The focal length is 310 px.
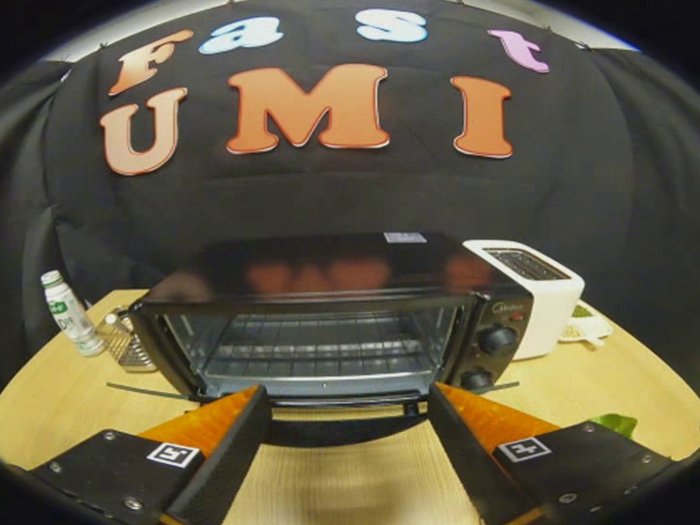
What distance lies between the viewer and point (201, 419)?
10.1cm

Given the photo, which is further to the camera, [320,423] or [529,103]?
[529,103]

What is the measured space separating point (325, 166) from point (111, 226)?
636 millimetres

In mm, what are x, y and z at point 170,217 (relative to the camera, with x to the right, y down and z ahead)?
(-450, -140, 678)

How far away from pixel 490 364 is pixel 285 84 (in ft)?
2.250

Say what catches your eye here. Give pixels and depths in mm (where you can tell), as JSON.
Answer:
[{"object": "round wooden table", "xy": [339, 500], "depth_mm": 212}, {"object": "small white dish", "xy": [588, 329], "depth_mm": 427}, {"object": "white pop-up toaster", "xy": [536, 288]}, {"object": "black toaster oven", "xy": [320, 274], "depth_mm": 305}, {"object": "door", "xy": [339, 399], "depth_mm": 312}, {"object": "small white bottle", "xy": [67, 312]}]

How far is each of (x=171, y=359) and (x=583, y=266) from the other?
102.5cm

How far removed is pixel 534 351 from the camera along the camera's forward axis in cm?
36.1

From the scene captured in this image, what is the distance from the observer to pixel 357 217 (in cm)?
68.8

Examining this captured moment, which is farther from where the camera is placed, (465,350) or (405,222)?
(405,222)

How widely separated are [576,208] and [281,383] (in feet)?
2.808

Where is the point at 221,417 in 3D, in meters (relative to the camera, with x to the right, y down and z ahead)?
(-0.055, 0.074, 0.106)

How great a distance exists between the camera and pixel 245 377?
1.117 feet

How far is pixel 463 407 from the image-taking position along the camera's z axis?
0.114 m

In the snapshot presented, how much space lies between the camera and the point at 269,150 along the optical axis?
2.037 feet

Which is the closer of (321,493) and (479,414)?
(479,414)

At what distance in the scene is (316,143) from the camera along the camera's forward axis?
0.617m

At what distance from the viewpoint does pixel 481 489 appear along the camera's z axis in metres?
0.067
